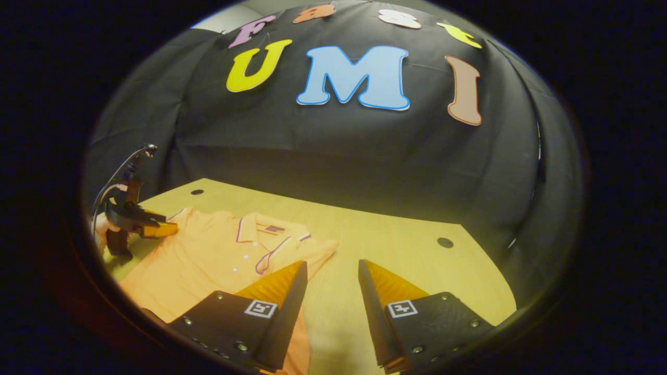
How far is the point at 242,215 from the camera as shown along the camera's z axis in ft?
1.368

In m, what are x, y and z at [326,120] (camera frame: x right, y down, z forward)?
(-0.022, -0.247, 0.468)

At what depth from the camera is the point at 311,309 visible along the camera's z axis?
0.192 metres

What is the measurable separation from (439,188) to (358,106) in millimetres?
388

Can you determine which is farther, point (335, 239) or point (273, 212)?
point (273, 212)

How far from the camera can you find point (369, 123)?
1.453ft

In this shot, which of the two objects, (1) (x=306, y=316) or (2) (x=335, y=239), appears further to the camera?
(2) (x=335, y=239)

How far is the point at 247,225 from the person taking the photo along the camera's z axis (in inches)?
13.39

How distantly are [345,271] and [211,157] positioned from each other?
2.411ft

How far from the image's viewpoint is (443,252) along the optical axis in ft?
1.105

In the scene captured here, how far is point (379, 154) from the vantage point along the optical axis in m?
0.472

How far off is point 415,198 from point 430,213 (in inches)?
3.59

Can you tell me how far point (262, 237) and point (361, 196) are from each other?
0.338 metres

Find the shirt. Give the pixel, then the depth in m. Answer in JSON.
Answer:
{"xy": [209, 260], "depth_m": 0.211}

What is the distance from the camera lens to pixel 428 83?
13.45 inches

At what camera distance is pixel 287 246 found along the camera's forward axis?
309 millimetres

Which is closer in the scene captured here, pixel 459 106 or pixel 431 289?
pixel 431 289

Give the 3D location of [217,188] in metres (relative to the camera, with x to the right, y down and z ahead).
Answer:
(-0.476, -0.016, 0.560)
